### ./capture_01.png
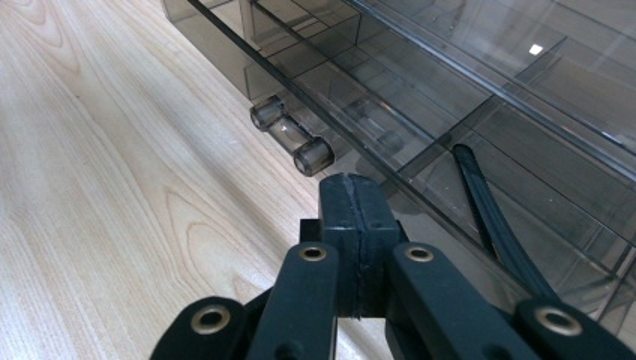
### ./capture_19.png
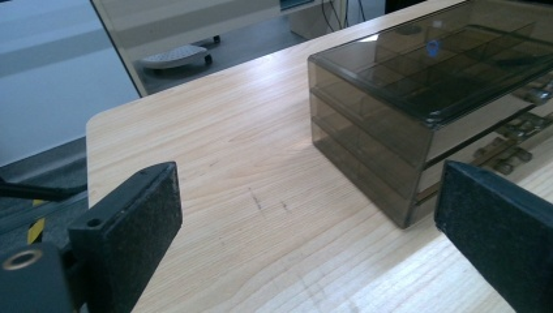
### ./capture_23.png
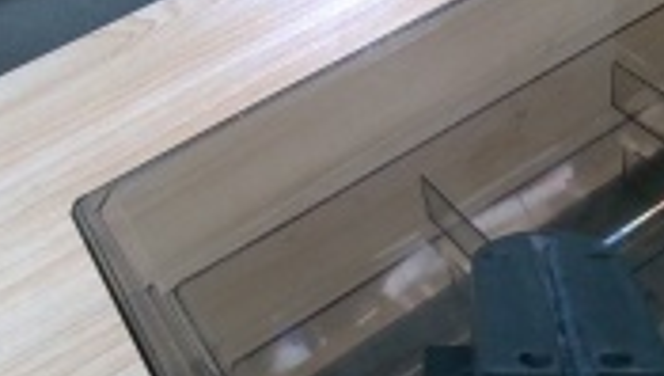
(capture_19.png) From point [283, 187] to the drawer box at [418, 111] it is 5.6 in.
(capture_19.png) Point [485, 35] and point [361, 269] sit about 11.7 in from each other.
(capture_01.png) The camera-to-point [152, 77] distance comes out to 10.0 in.
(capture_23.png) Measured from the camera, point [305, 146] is 8.0 in away.
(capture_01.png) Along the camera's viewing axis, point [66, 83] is 9.7 in out.
